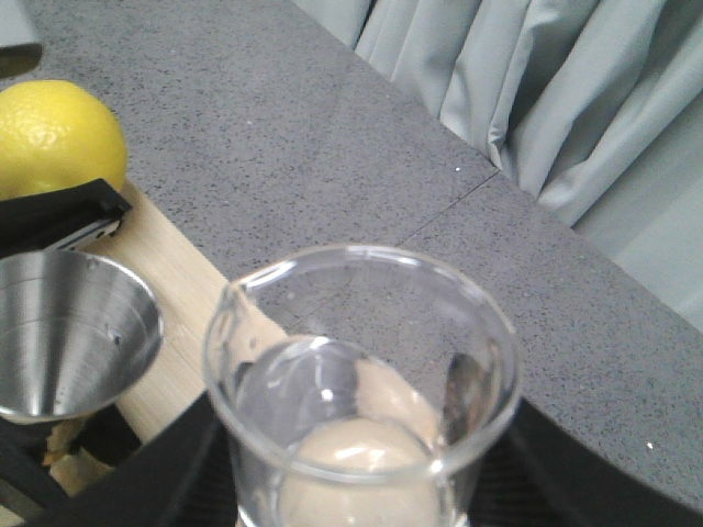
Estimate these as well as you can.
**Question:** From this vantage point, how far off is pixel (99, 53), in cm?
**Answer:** 40.7 cm.

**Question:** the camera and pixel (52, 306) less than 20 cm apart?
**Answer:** Yes.

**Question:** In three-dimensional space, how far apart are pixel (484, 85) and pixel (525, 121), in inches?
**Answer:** 2.0 in.

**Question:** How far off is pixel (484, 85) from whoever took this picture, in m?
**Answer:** 0.491 m.

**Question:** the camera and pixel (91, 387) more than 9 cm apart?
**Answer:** Yes.

